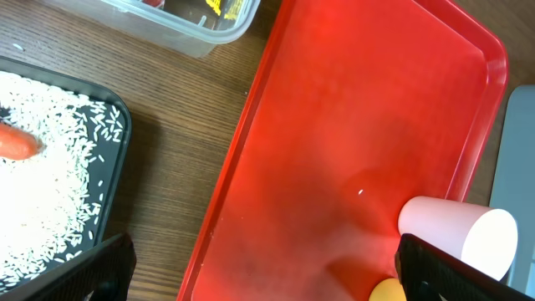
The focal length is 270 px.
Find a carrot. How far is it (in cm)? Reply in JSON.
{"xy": [19, 145], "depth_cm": 17.7}
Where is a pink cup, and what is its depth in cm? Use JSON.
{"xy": [471, 230], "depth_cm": 23.4}
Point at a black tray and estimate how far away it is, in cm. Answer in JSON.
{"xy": [104, 171], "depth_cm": 21.0}
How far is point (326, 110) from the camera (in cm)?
26.9
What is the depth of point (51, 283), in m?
0.061
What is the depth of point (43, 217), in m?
0.197
